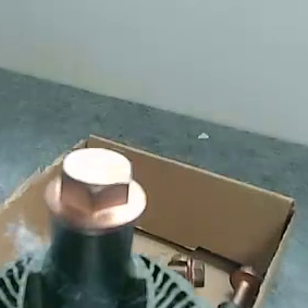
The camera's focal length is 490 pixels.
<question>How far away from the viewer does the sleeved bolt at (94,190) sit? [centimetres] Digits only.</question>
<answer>9.6</answer>
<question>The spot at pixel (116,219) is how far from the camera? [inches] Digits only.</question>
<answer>3.9</answer>
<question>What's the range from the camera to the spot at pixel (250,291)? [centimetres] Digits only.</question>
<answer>29.6</answer>
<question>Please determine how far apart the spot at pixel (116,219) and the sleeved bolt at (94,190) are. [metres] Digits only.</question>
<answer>0.008</answer>
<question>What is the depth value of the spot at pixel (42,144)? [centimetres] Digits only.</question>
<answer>44.6</answer>
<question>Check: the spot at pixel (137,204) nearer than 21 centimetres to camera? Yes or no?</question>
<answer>yes</answer>
